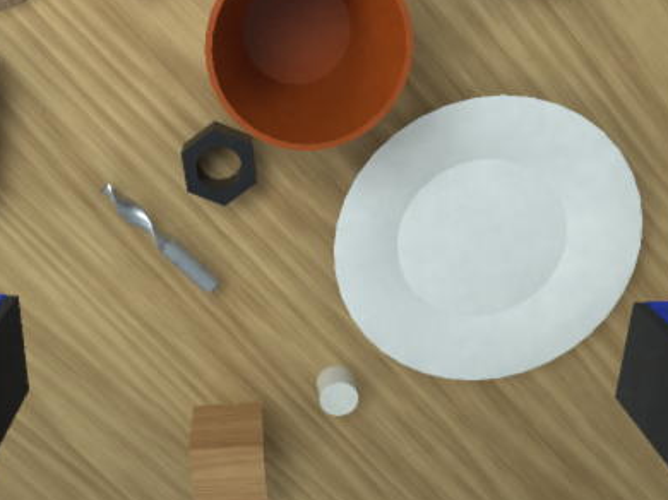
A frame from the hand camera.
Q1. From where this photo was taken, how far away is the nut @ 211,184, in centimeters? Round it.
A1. ~40 cm

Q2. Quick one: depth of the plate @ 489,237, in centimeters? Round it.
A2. ~44 cm

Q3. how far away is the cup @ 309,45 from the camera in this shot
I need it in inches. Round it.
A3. ~15 in

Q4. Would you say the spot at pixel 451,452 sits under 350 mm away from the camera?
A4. No

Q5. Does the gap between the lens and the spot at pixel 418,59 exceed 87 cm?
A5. No

